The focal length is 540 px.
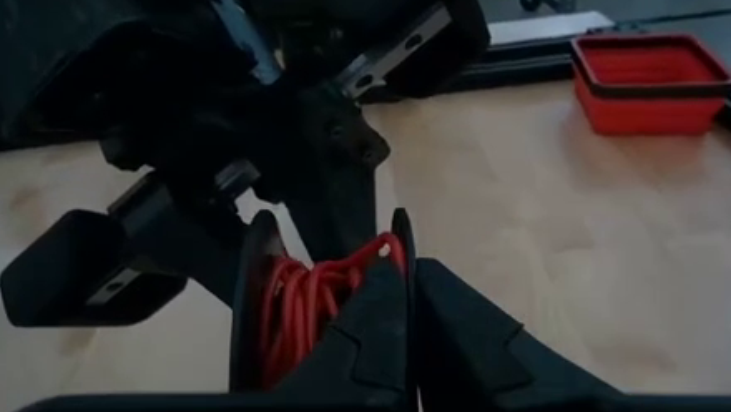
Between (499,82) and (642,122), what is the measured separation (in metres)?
0.152

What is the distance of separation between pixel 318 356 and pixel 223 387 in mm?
265

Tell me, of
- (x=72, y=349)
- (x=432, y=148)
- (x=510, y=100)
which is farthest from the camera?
(x=510, y=100)

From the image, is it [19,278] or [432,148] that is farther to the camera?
[432,148]

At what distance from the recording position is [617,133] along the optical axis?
469mm

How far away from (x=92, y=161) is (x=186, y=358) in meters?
0.280

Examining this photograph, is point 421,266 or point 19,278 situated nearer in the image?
point 421,266

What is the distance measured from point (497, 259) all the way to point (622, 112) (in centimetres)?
19.3

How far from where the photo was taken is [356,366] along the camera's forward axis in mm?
62

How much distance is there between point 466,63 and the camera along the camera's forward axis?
193mm

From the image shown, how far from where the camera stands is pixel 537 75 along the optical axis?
55.9 centimetres

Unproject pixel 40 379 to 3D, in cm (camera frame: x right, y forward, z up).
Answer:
(-19.5, 32.0, -10.4)

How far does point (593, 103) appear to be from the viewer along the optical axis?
1.509ft

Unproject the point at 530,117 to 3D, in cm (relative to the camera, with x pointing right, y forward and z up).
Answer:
(15.7, 51.0, 8.5)

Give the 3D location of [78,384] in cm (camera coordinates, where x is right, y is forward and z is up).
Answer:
(-16.9, 31.5, -10.5)

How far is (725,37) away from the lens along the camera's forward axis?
7.840ft

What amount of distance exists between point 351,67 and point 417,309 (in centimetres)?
10.6

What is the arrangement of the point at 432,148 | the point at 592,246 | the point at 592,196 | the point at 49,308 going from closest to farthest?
the point at 49,308, the point at 592,246, the point at 592,196, the point at 432,148

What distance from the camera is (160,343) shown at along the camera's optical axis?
1.095 ft

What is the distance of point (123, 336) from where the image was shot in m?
0.341

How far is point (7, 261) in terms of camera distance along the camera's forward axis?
409mm

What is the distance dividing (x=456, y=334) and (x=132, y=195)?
14.2 cm

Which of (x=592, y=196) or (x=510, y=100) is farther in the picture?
(x=510, y=100)
